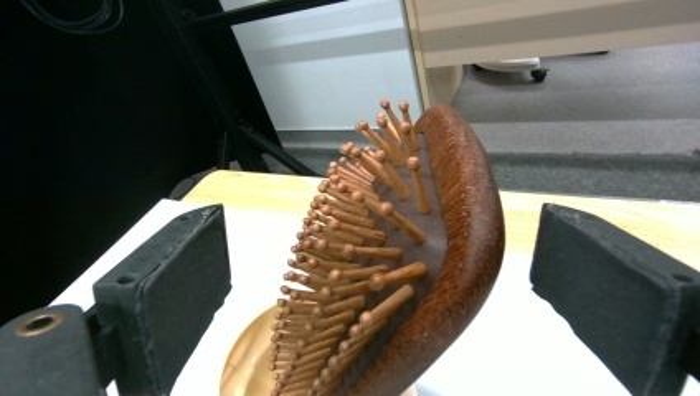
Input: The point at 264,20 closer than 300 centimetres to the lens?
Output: yes
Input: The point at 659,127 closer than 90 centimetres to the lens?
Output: no
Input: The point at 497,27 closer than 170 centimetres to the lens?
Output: yes
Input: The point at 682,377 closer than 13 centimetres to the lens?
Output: yes
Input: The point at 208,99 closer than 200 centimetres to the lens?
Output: yes
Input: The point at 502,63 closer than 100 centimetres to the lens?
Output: no
